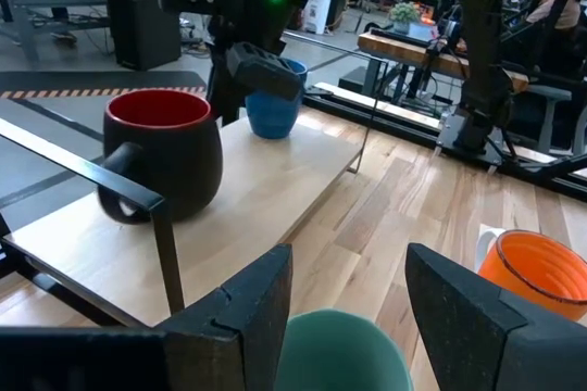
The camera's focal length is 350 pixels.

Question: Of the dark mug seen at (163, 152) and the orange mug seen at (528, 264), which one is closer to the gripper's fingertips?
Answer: dark mug

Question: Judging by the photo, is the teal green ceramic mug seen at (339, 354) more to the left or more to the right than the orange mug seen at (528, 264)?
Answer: left

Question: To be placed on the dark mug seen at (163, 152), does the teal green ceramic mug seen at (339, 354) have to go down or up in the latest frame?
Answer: up

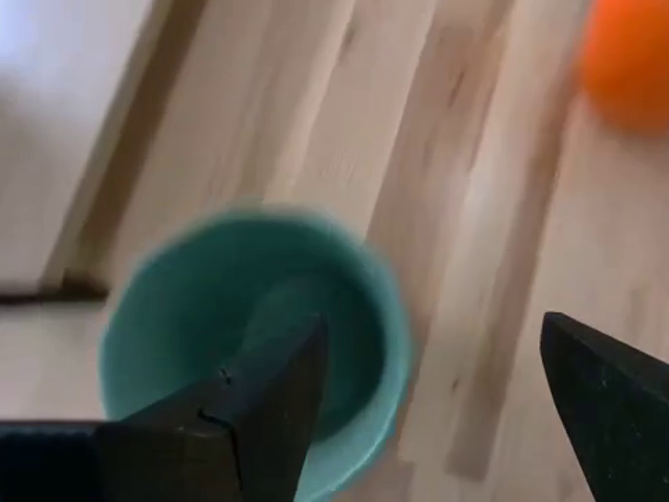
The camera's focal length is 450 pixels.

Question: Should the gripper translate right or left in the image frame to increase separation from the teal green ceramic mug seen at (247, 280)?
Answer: right

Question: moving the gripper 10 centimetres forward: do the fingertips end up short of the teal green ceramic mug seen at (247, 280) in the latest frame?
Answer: no

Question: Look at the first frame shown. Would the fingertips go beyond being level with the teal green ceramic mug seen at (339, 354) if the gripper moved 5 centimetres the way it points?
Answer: no

